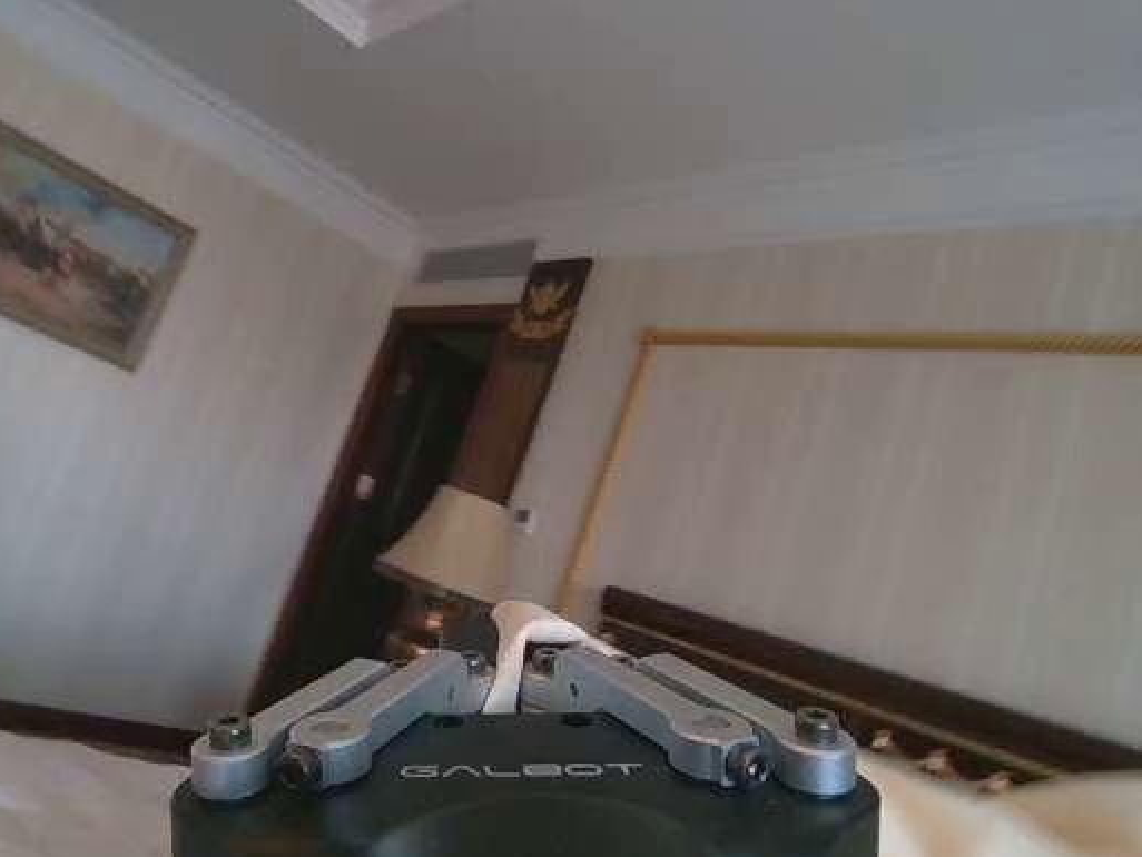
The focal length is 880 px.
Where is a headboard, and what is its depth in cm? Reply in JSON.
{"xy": [956, 735], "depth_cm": 170.2}
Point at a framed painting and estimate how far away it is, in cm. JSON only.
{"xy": [38, 241], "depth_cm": 313.4}
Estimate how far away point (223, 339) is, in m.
3.60
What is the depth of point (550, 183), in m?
3.21
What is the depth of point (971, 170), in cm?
214.5
